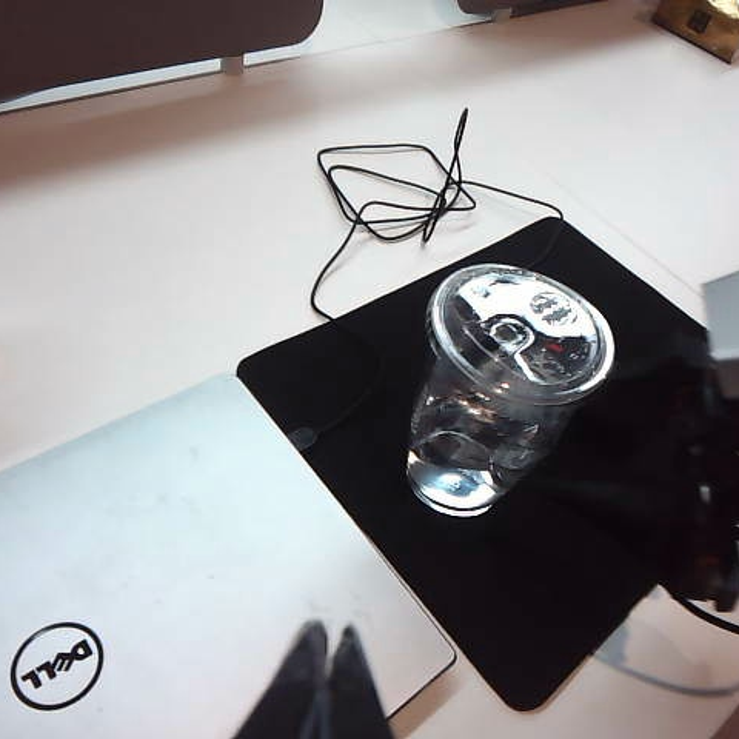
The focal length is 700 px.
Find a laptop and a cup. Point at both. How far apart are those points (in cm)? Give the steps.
Laptop: pixel (120, 585), depth: about 36.5 cm
Cup: pixel (521, 347), depth: about 34.4 cm
Offset in the image plane: about 23.9 cm
Depth offset = 36.5 - 34.4 = 2.1 cm
Total distance = sqrt(offset in the image plane^2 + depth offset^2) = sqrt(23.9^2 + 2.1^2) = 24.0 cm
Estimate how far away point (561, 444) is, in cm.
49.6
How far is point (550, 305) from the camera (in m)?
0.368
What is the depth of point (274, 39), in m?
0.739
